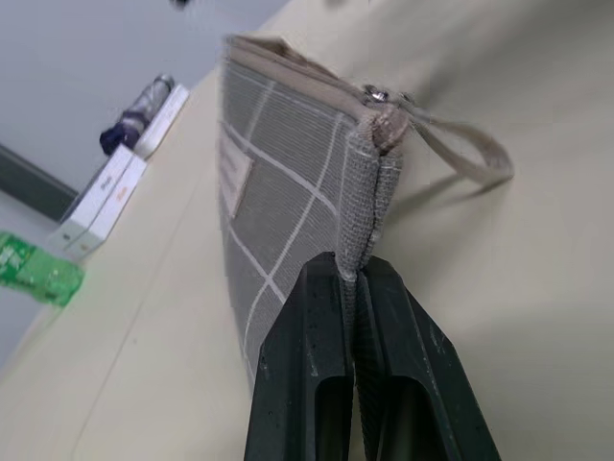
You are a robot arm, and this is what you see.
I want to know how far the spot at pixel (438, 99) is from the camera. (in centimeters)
18.4 cm.
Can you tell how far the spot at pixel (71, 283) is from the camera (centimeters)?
46.4 cm.
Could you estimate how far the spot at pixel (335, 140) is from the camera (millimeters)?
103 mm.
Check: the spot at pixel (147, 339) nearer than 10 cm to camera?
Nope.
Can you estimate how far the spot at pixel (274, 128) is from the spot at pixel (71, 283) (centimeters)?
44.0 cm.
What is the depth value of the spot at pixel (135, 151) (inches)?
24.8 in.
